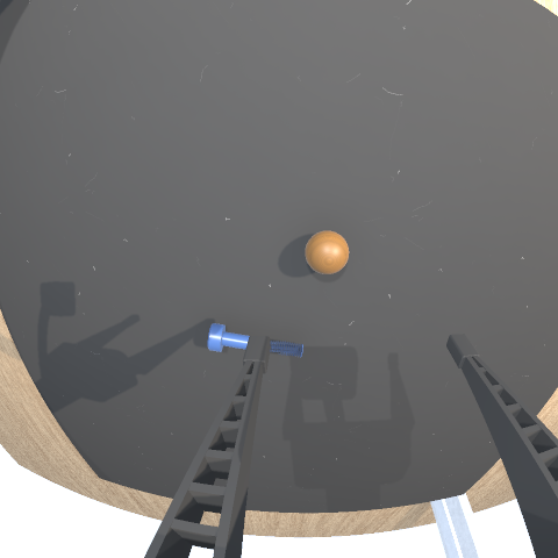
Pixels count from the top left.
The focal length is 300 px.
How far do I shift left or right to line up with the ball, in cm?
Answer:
0.9cm left.
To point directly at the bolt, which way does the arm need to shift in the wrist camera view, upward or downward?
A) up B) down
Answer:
B
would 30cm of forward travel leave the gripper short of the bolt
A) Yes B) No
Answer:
B
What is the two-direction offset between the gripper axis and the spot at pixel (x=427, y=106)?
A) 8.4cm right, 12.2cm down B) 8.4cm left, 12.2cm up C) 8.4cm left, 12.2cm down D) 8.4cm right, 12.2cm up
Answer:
D
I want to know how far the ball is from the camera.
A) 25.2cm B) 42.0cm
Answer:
A
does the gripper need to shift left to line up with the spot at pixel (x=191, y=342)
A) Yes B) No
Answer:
A
